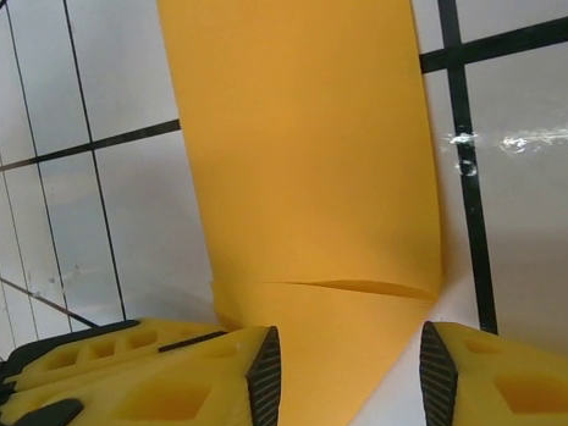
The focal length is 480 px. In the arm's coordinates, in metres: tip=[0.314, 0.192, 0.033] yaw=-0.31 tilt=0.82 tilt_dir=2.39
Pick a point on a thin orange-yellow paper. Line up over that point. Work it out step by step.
Thin orange-yellow paper: at (287, 26)
Spot straight below the gripper: (418, 312)
Offset right in the picture ≈ -0.038 m
Offset up in the picture ≈ 0.067 m
Picture right, in the arm's axes = (cos(yaw), sin(yaw)) = (cos(-0.31), sin(-0.31)) = (0.952, -0.305)
Picture up, in the arm's axes = (-sin(yaw), cos(yaw)) = (0.305, 0.952)
Move = offset right × picture right + offset up × picture up = -0.038 × (0.952, -0.305) + 0.067 × (0.305, 0.952) = (-0.016, 0.075) m
Target = tip + move = (0.314, 0.192) + (-0.016, 0.075) = (0.298, 0.267) m
Distance to move = √((-0.016)² + 0.075²) = 0.077 m
Already lined up (within 0.02 m)? 0.077 ≥ 0.02, so no
